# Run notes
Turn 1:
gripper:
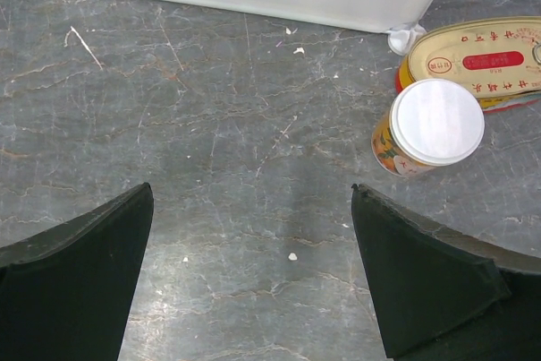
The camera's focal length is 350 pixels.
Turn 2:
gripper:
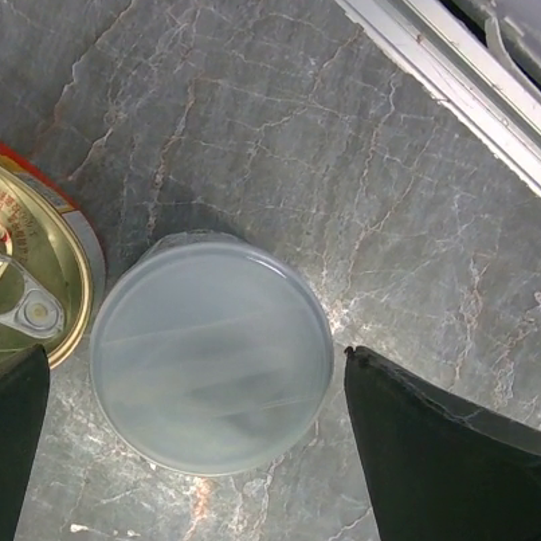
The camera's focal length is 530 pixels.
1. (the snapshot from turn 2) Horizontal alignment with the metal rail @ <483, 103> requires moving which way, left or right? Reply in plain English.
Right!
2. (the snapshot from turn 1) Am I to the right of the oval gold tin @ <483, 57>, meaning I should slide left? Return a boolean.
False
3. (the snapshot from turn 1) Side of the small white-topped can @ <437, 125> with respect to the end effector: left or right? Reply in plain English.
Right, I think.
